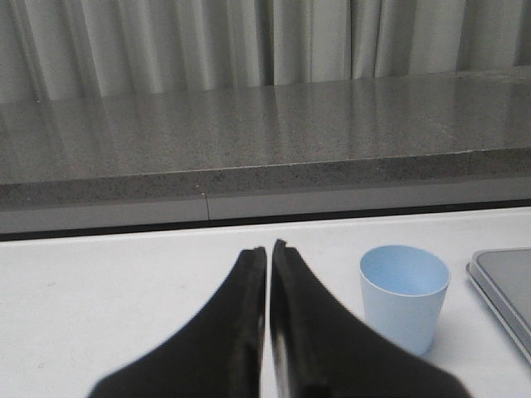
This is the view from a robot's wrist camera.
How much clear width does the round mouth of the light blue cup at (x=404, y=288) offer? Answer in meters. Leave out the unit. 0.070
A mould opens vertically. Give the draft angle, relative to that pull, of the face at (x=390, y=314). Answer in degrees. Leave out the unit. 6
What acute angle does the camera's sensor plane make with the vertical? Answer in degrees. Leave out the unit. 27
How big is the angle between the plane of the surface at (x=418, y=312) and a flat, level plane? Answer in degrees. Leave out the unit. 84
